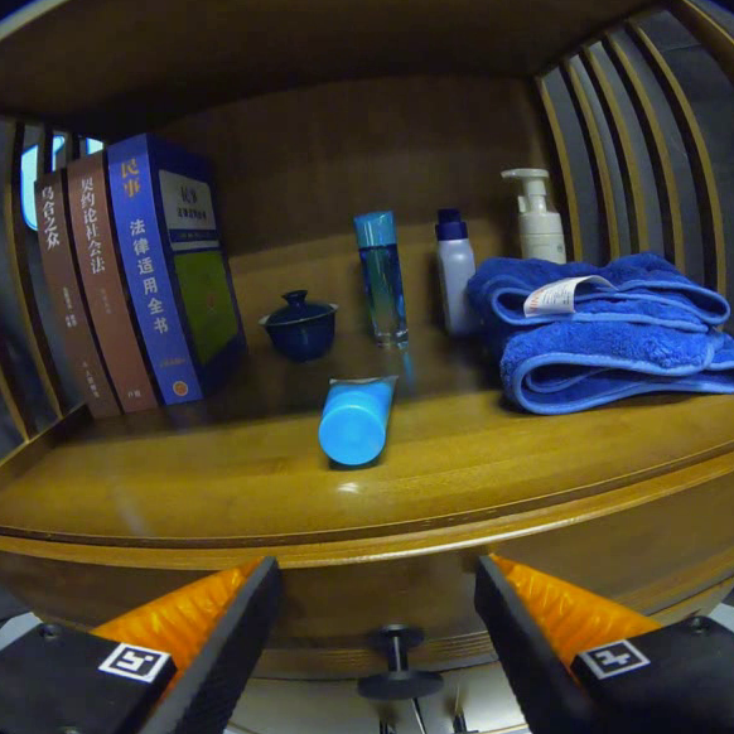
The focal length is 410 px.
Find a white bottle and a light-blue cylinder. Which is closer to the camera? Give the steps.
White bottle: pixel (539, 222), depth ~ 34.2 cm
Light-blue cylinder: pixel (353, 420), depth ~ 17.9 cm
Depths: 17.9 < 34.2
Closer: light-blue cylinder
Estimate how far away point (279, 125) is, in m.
0.365
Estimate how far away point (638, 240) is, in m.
0.279
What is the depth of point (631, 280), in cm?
20.6
